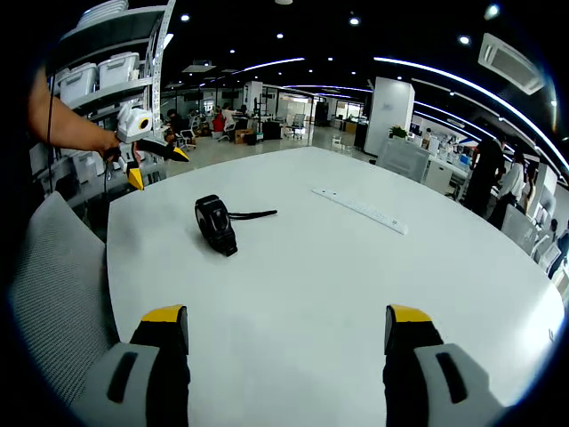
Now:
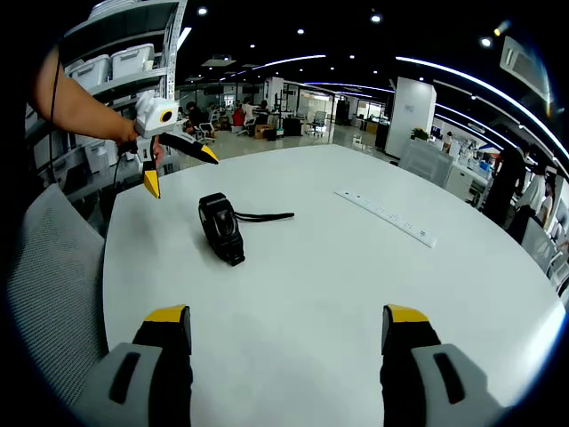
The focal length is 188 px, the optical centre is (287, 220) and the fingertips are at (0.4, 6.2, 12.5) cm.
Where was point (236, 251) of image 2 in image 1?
[230, 243]
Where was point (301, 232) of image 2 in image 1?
[285, 227]
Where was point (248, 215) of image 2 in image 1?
[235, 214]
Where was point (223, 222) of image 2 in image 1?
[219, 218]
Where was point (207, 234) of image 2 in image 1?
[203, 231]
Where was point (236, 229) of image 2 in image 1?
[229, 225]
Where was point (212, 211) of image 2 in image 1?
[208, 209]
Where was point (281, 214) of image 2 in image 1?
[265, 212]
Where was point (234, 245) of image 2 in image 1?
[228, 238]
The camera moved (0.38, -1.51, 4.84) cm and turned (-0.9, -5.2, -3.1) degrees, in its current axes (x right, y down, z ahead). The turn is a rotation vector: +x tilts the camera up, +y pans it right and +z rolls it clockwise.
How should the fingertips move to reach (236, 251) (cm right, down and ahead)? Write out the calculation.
In image 1: (230, 243)
Lens distortion: small
Without the rotation = (230, 243) rotated by (0.9, 5.2, 3.1) degrees = (247, 237)
Parallax in y = 237 - 251 = -14 px
Pixels from centre = 237 - 220 = 17 px
Depth = (focal length · move down - pixels from centre · move ahead) / parallax = (188 · (-1.51) - 17 · 4.84) / (-14) = (-283.88 - 82.28) / (-14) = -366.16 / (-14) = 26.2 cm
Right of the camera ≈ -7.3 cm
Down from the camera ≈ 4.5 cm
From the fingertips = (right, down, depth) - fingertips = (-7.3, 4.5, 26.2) - (0.4, 6.2, 12.5) = (-7.7, -1.7, 13.7) cm
Would closing now pinch that exact spot? no
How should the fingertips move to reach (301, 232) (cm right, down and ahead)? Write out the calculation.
In image 1: (285, 227)
Lens distortion: small
Without the rotation = (285, 227) rotated by (0.9, 5.2, 3.1) degrees = (302, 224)
Parallax in y = 224 - 232 = -8 px, too small to triangulate
Depth ≈ 34.5 cm
Right of the camera = (x - centre x) · depth / focal length = (301 - 287) · 34.5 / 188 = 2.6 cm
Down from the camera = (y - centre y) · depth / focal length = (232 - 220) · 34.5 / 188 = 2.2 cm
From the fingertips = (right, down, depth) - fingertips = (2.6, 2.2, 34.5) - (0.4, 6.2, 12.5) = (2.2, -4.0, 22.0) cm
Would closing now pinch that exact spot? no
